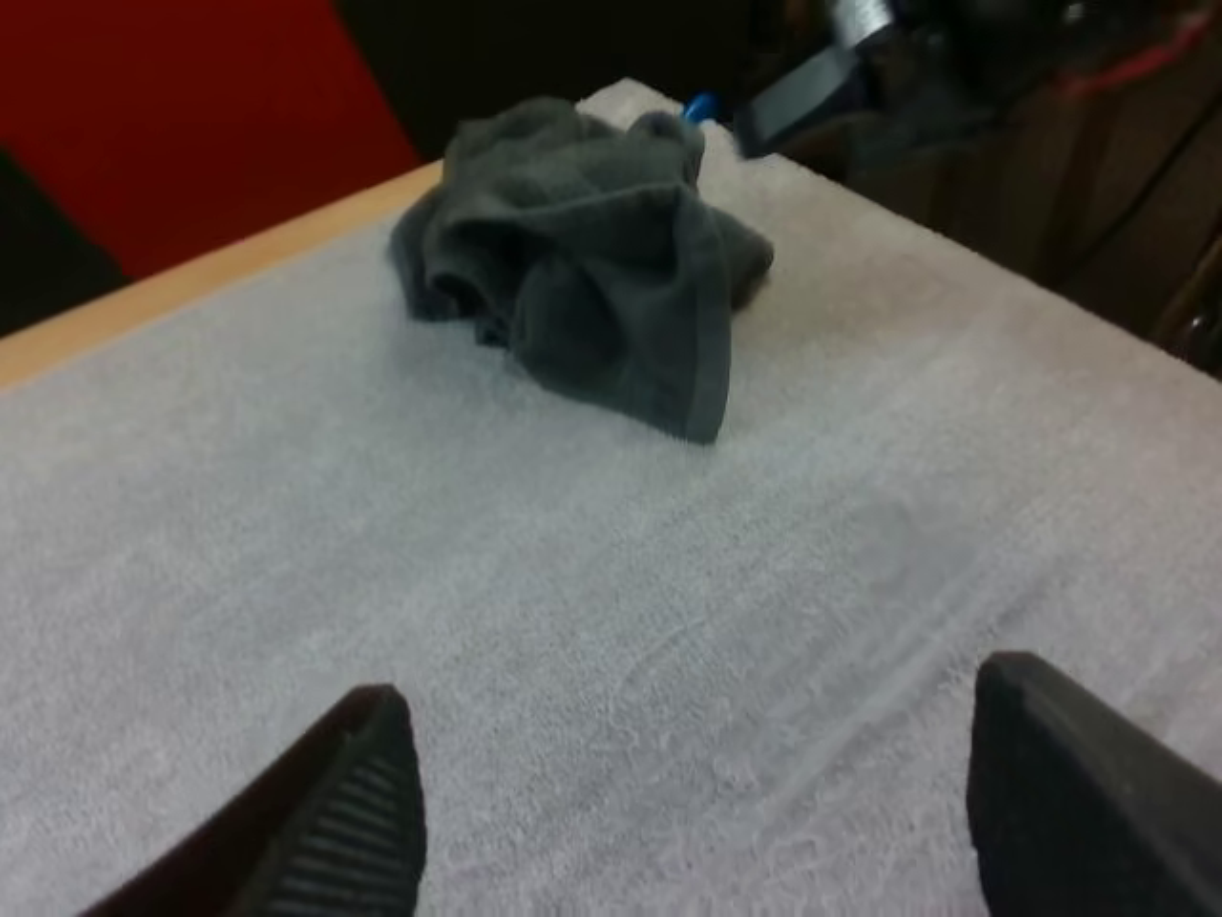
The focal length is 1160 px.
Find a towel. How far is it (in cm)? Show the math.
Pixel: (566, 234)
Opposite edges: (435, 188), (743, 301)
Apparent span = √((743 − 435)² + (301 − 188)²) = 328 px
True span ≈ 16.4 cm
Distance from the camera = focal length × true span ÷ apparent span = 1160 × 16.4 ÷ 328 = 58.0 cm
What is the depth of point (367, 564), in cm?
46.1
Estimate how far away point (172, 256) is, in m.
1.026
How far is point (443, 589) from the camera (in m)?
0.455
